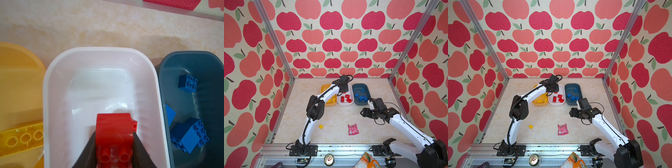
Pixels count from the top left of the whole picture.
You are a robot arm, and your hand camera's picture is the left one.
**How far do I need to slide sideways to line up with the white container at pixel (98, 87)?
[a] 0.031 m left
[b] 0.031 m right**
[a]

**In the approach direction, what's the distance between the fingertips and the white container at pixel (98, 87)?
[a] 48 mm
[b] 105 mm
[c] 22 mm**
[b]

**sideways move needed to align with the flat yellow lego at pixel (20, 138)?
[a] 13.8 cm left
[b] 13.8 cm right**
[a]

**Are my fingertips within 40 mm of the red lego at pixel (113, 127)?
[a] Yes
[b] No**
[a]

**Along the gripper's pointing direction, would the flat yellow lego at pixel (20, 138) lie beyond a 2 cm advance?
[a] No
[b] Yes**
[b]

